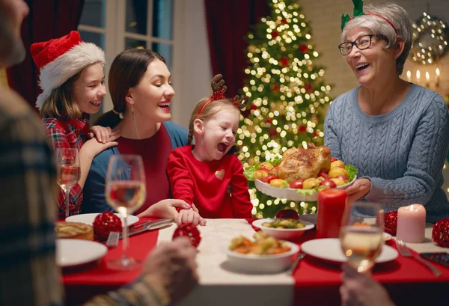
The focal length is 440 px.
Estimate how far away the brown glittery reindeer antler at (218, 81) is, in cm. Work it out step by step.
Endpoints: (218, 73), (218, 90)
True size ≈ 9.9 cm
Size in pixels = 90 - 73 = 17 px
Distance = focal length · true size / size in pixels = 440 · 9.9 / 17 = 256.2 cm
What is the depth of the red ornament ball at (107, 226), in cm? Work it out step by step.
Endpoints: (105, 211), (105, 241)
True size ≈ 10.6 cm
Size in pixels = 241 - 211 = 30 px
Distance = focal length · true size / size in pixels = 440 · 10.6 / 30 = 155.5 cm
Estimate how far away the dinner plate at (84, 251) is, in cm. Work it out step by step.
Endpoints: (56, 251), (107, 251)
True size ≈ 15.1 cm
Size in pixels = 107 - 56 = 51 px
Distance = focal length · true size / size in pixels = 440 · 15.1 / 51 = 130.3 cm
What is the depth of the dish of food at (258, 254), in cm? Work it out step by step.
Endpoints: (228, 245), (294, 261)
True size ≈ 19.2 cm
Size in pixels = √((294 - 228)² + (261 - 245)²) = 68 px
Distance = focal length · true size / size in pixels = 440 · 19.2 / 68 = 124.2 cm
